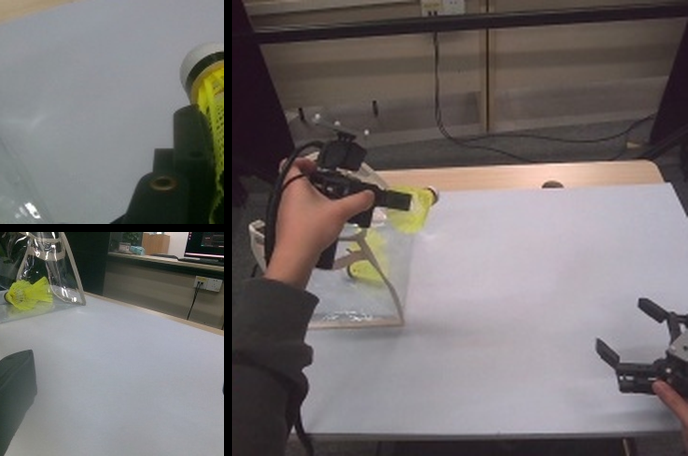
What's the camera depth reading for pixel (34,23)? Tell me briefly.

The distance from the camera to pixel (34,23) is 40.2 centimetres.

what depth is pixel (103,59) at
Tell me briefly.

From where the picture was taken, pixel (103,59) is about 39.4 centimetres away.

Does pixel (223,40) lie farther from the camera than pixel (23,195)?

Yes

Distance of pixel (103,59) relative to pixel (34,23)? Tell me briefly.

The real-world distance between pixel (34,23) and pixel (103,59) is approximately 9.0 centimetres.

Find the distance between pixel (27,172) and the camera. Tell me briefly.

In this image, the depth of pixel (27,172) is roughly 32.3 centimetres.

Depth of pixel (138,18) from the viewer? Tell me briefly.

The estimated depth of pixel (138,18) from the camera is 43.4 centimetres.

depth of pixel (147,12)
Tell me briefly.

Pixel (147,12) has a depth from the camera of 44.3 centimetres.

